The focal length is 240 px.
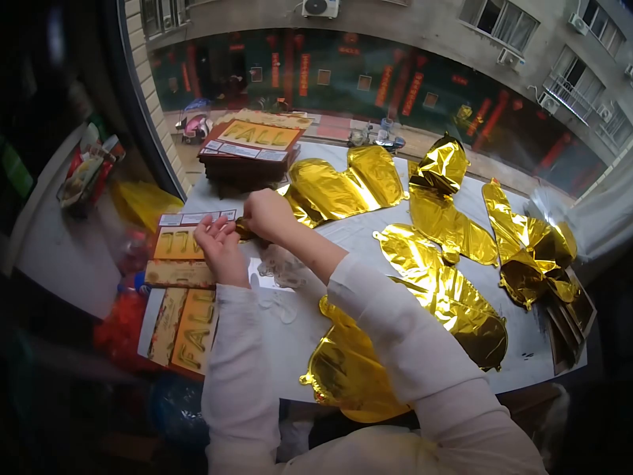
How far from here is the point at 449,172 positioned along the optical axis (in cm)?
53.7

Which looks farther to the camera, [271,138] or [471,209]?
[471,209]

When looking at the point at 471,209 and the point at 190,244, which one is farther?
the point at 471,209

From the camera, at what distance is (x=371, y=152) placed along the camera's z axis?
62.0cm

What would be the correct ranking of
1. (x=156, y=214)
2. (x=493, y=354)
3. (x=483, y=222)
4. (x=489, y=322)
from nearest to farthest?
(x=493, y=354), (x=489, y=322), (x=483, y=222), (x=156, y=214)

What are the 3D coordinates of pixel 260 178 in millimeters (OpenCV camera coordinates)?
(-131, -136, 539)

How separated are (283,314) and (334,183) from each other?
0.314m

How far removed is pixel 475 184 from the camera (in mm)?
604

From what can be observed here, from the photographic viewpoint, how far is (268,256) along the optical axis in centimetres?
44.8

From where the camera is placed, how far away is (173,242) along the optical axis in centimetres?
45.0

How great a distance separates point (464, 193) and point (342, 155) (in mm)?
348

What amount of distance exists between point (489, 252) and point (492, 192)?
0.778 ft

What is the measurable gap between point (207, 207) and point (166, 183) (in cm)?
53.2

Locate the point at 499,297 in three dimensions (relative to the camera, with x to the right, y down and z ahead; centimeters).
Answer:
(41.0, 13.2, 42.4)

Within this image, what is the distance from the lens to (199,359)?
1.142ft

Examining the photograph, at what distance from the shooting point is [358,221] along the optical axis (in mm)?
505

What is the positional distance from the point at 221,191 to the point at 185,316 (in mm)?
295

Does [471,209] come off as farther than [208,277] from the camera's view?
Yes

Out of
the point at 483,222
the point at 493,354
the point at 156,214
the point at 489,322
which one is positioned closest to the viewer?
the point at 493,354

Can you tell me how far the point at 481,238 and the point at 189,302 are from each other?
0.659 m

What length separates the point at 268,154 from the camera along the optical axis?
449 millimetres

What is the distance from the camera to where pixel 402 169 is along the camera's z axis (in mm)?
600

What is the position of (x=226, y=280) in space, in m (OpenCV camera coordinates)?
(-0.127, 0.059, 0.324)
